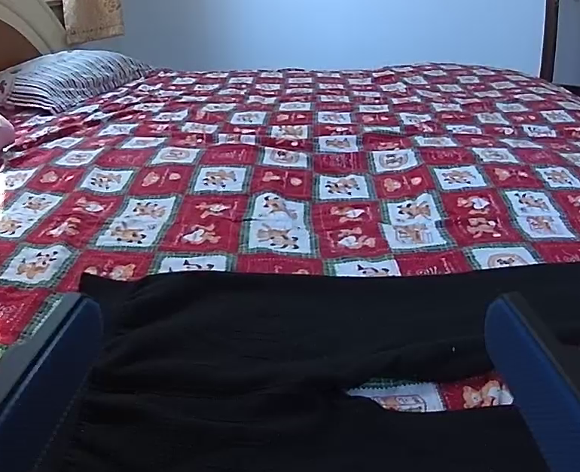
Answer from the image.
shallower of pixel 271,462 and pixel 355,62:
pixel 271,462
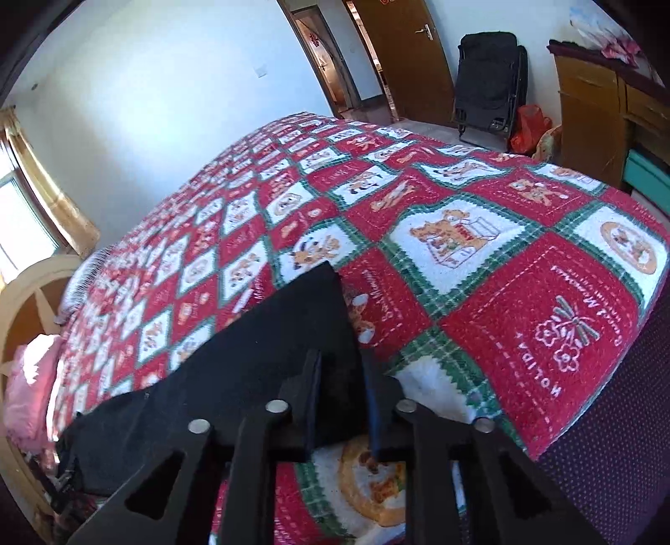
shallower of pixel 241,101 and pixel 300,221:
pixel 300,221
